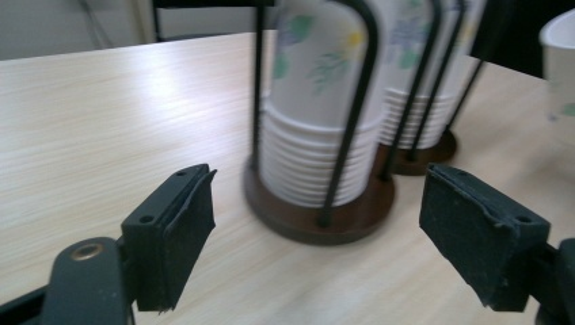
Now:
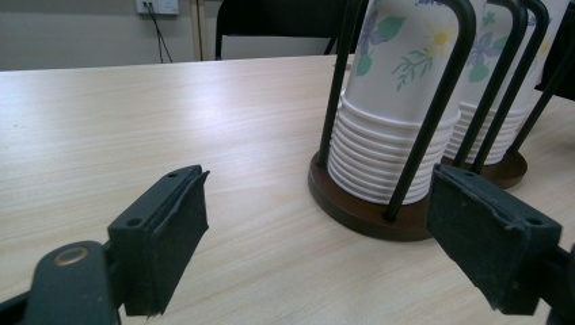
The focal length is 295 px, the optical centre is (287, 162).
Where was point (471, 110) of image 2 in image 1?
[401, 96]
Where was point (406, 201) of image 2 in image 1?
[337, 202]
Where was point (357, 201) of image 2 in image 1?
[291, 207]
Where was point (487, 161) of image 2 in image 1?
[423, 146]
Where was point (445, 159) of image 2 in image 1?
[383, 146]
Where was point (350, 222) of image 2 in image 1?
[285, 231]
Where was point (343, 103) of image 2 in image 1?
[266, 107]
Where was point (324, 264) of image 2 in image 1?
[257, 282]
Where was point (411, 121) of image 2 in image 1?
[333, 126]
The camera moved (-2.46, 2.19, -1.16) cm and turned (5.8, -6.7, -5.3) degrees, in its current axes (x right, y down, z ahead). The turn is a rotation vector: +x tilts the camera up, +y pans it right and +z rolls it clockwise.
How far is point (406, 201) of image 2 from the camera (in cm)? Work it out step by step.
In image 1: (337, 202)
Lens distortion: small
Without the rotation = (337, 202) rotated by (-5.8, 6.7, 5.3) degrees = (369, 241)
Parallax in y = 241 - 201 = 40 px
Pixels from centre = 241 - 162 = 79 px
Depth = (focal length · move down - pixels from centre · move ahead) / parallax = (295 · 2.19 - 79 · (-1.16)) / 40 = (646.05 - (-91.64)) / 40 = 737.69 / 40 = 18.4 cm
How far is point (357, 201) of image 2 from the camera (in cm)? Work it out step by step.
In image 1: (291, 207)
Lens distortion: small
Without the rotation = (291, 207) rotated by (-5.8, 6.7, 5.3) degrees = (320, 240)
Parallax in y = 240 - 201 = 39 px
Pixels from centre = 240 - 162 = 78 px
Depth = (focal length · move down - pixels from centre · move ahead) / parallax = (295 · 2.19 - 78 · (-1.16)) / 39 = (646.05 - (-90.48)) / 39 = 736.53 / 39 = 18.9 cm
